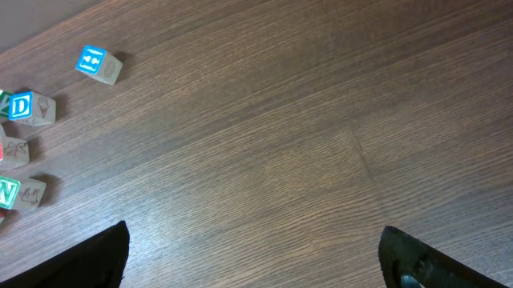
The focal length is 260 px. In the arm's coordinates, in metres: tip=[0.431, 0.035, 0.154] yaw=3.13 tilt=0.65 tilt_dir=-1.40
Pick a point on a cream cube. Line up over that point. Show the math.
Cream cube: pixel (22, 192)
Going straight down, the gripper lands at: (276, 214)
Offset right in the picture ≈ -0.272 m
Offset up in the picture ≈ 0.018 m
Picture right, in the arm's axes = (cos(yaw), sin(yaw)) = (cos(3.13), sin(3.13)) = (-1.000, 0.012)
Picture up, in the arm's axes = (-sin(yaw), cos(yaw)) = (-0.012, -1.000)
Move = offset right * picture right + offset up * picture up = -0.272 * (-1.000, 0.012) + 0.018 * (-0.012, -1.000) = (0.272, -0.021) m
Goal = tip + move = (0.431, 0.035) + (0.272, -0.021) = (0.703, 0.014) m
Length of the move = sqrt(0.272^2 + (-0.021)^2) = 0.273 m
Lined up already (within 0.02 m)? 0.273 >= 0.02, so no
